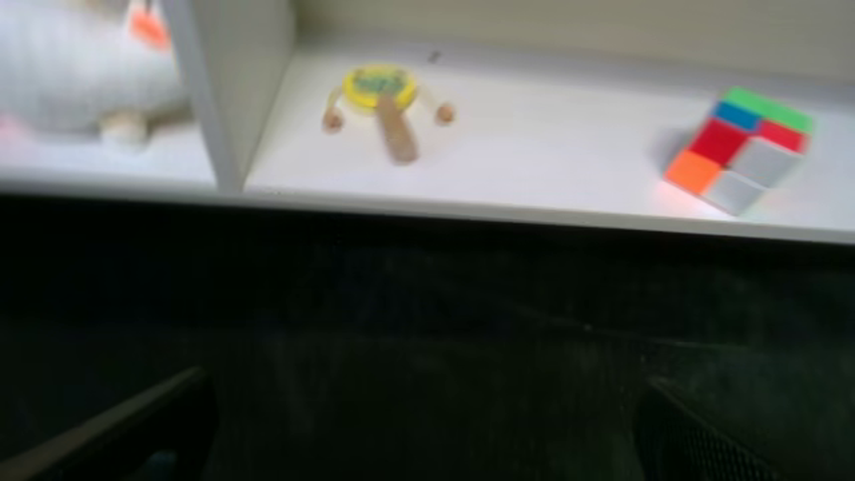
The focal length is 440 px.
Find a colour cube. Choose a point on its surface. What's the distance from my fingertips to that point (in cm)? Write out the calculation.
Where the fingertips would meet: pixel (426, 379), depth ≈ 9.9 cm
Colour cube: pixel (746, 148), depth ≈ 24.5 cm
Forward = object depth − fingertip depth = 24.5 − 9.9 = 14.6 cm
Right of the fingertips ≈ 18.1 cm
Down from the fingertips ≈ -8.5 cm
Distance = √(forward² + right² + down²) = √(14.6² + 18.1² + (-8.5)²) = 24.8 cm
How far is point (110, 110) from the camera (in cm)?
22.7
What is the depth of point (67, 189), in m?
0.231
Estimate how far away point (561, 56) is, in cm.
36.7
